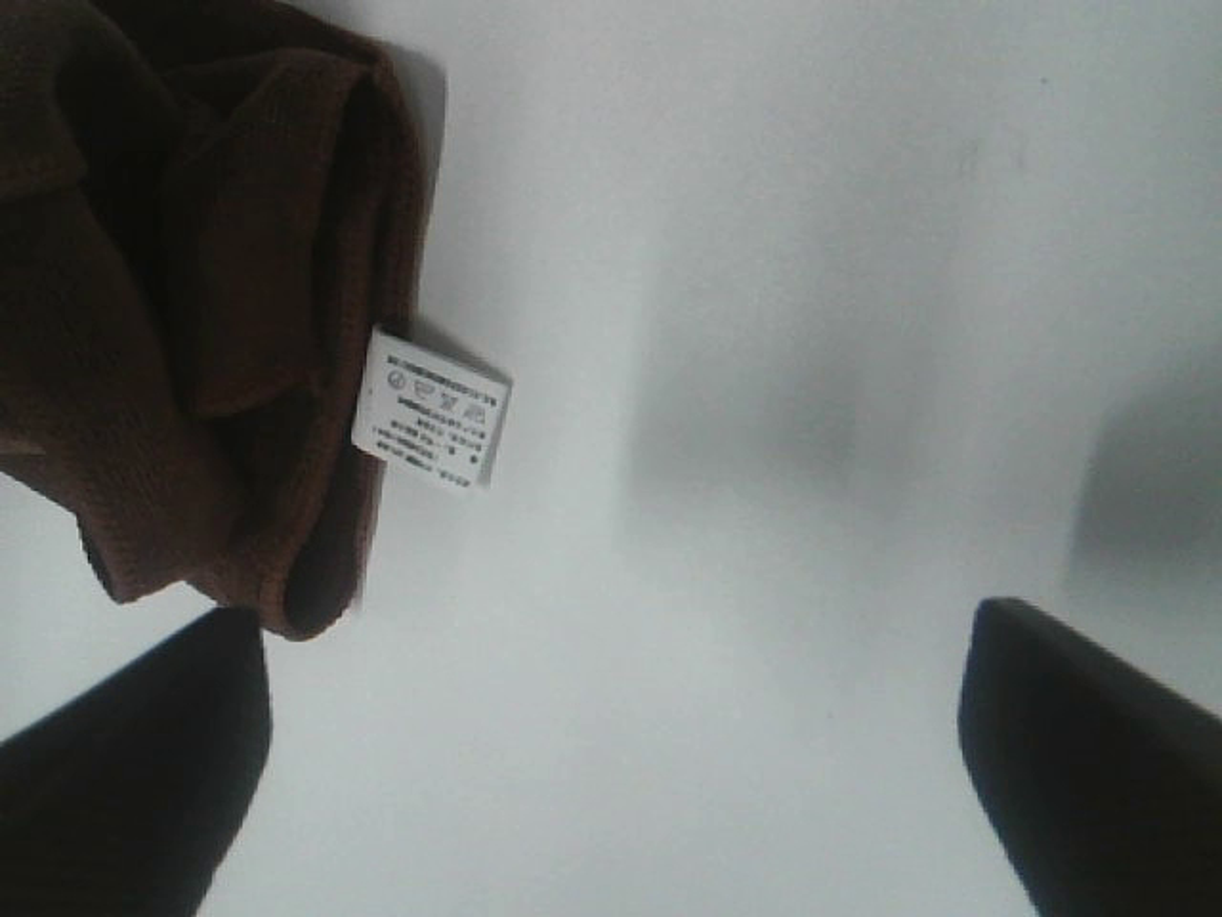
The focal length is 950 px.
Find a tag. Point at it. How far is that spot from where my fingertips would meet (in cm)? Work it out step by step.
Where the fingertips would meet: at (613, 674), depth ≈ 12.0 cm
Tag: at (434, 407), depth ≈ 18.8 cm
Ahead = object depth - fingertip depth = 18.8 - 12.0 = 6.8 cm
Right of the fingertips ≈ -3.5 cm
Down from the fingertips ≈ -3.5 cm
Distance = √(ahead² + right² + down²) = √(6.8² + (-3.5)² + (-3.5)²) = 8.4 cm
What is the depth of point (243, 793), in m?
0.11
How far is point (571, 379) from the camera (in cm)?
17.8
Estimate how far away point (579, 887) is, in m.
0.20
